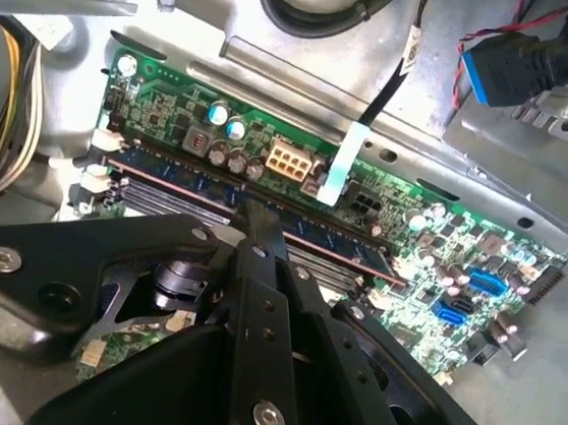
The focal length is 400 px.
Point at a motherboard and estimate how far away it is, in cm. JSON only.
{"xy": [444, 276], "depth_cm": 21.1}
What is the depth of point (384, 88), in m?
0.17
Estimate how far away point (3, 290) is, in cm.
6.4
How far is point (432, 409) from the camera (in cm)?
8.9
